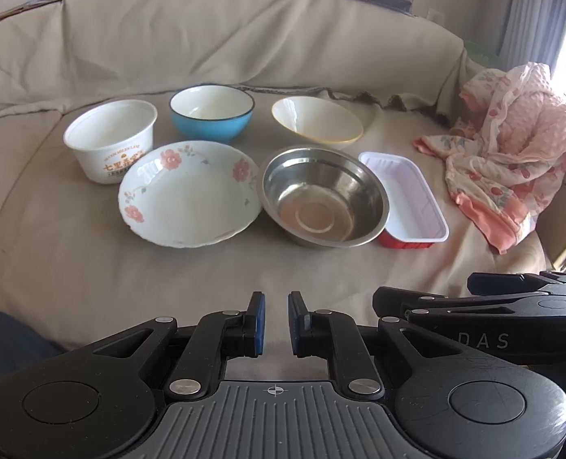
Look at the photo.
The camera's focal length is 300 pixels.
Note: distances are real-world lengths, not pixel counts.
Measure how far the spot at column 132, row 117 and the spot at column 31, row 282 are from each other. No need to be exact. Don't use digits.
Twelve inches.
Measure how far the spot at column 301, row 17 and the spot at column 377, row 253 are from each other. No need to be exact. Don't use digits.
Twenty-three inches.
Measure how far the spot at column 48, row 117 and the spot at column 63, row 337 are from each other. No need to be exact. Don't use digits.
Twenty-three inches.
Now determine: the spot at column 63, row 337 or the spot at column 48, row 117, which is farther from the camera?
The spot at column 48, row 117.
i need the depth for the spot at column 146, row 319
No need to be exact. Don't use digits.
Twelve inches.
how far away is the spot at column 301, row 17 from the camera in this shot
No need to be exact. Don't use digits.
Twenty-four inches.
